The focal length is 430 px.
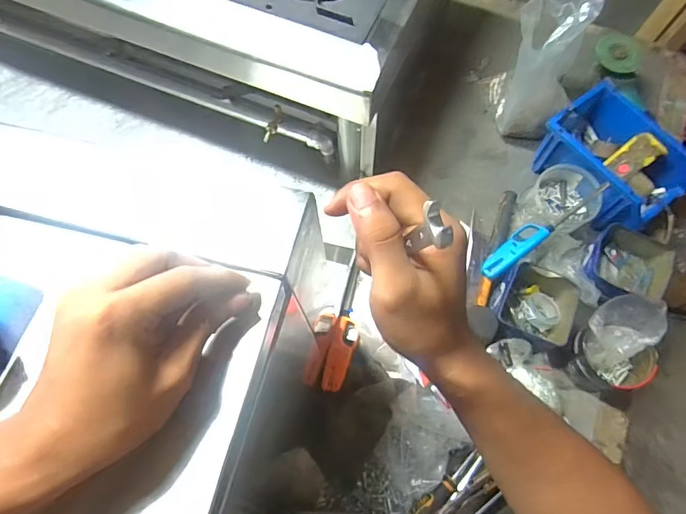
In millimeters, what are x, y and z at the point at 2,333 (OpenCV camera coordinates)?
(-221, 51, 287)

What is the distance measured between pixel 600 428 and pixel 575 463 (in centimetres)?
52.0

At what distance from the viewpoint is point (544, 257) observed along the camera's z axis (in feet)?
2.553

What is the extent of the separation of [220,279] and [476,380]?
166mm

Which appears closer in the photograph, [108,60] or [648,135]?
[648,135]

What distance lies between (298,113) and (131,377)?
64.8 cm

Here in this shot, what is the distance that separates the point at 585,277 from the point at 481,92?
1.581ft

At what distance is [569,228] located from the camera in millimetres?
780

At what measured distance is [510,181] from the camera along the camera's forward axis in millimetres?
912

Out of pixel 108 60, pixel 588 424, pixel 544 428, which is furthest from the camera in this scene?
pixel 108 60

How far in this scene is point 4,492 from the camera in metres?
0.195

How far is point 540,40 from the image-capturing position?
794mm

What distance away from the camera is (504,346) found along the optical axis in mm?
705

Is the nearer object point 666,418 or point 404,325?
point 404,325

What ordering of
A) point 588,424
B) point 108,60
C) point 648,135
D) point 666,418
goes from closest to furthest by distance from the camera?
point 588,424
point 648,135
point 108,60
point 666,418

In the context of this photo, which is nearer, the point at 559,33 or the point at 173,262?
the point at 173,262

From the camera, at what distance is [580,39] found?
0.782 m

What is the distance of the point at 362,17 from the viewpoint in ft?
2.075

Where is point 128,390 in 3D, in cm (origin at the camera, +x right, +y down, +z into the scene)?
(-10.6, 6.6, 21.4)

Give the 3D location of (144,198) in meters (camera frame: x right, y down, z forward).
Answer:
(-0.336, -0.098, 0.749)

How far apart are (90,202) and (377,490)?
0.634 m

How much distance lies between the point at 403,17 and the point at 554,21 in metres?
0.342

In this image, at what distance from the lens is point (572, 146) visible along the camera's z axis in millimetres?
755
